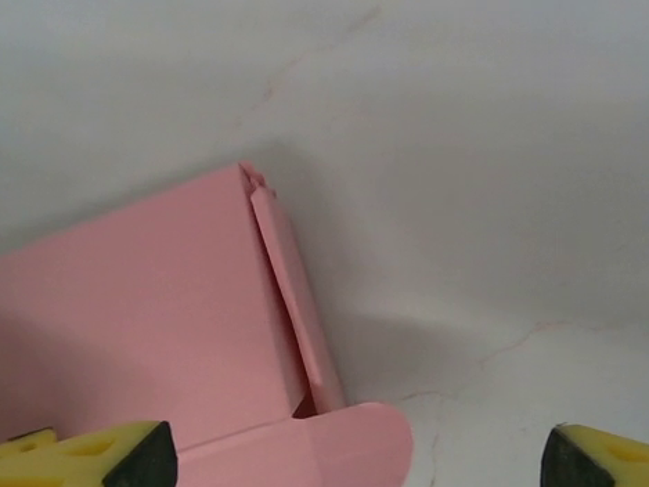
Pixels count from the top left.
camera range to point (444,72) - 248 mm.
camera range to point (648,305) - 207 mm.
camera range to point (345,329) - 232 mm.
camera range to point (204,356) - 191 mm.
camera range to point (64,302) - 215 mm.
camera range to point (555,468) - 87 mm.
